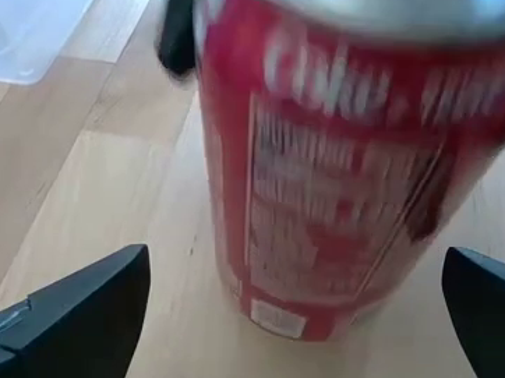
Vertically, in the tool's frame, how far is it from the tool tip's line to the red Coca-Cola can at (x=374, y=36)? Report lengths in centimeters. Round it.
Around 5 centimetres up, I think.
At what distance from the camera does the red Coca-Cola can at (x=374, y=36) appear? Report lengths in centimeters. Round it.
About 7 centimetres.
